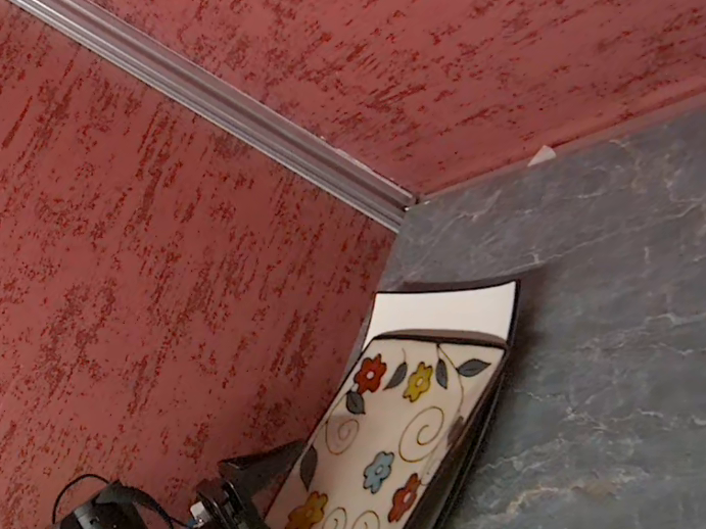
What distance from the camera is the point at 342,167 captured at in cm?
84.9

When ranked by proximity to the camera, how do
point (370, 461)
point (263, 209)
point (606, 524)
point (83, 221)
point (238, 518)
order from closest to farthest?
point (606, 524), point (238, 518), point (370, 461), point (83, 221), point (263, 209)

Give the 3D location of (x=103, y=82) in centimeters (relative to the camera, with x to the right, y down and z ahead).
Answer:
(-28.3, -19.6, 74.5)

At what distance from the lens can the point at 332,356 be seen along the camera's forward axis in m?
0.844

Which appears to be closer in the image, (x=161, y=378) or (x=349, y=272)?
(x=161, y=378)

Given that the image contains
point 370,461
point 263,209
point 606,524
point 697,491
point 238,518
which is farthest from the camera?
point 263,209

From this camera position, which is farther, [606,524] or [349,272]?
[349,272]

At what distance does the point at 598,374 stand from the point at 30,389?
520mm

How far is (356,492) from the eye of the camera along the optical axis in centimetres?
60.1

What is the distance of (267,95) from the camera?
78.1 cm

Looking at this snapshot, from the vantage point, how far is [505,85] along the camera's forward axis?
637 millimetres

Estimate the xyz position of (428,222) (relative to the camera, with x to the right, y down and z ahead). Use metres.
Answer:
(0.070, -0.042, 0.791)

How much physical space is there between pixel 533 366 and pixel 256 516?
0.233 m

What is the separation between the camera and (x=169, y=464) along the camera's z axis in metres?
0.736

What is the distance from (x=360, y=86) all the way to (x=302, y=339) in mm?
283

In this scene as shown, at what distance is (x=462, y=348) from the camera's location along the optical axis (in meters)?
0.591

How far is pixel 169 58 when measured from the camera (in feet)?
2.486

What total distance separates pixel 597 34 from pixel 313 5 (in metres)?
0.214

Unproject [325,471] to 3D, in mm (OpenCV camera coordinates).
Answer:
(-30, 180, 652)

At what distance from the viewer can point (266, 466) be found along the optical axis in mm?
569

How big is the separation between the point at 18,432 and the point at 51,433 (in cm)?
3.5

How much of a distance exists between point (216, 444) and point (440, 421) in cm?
30.5

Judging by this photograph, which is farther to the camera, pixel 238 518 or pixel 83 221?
pixel 83 221
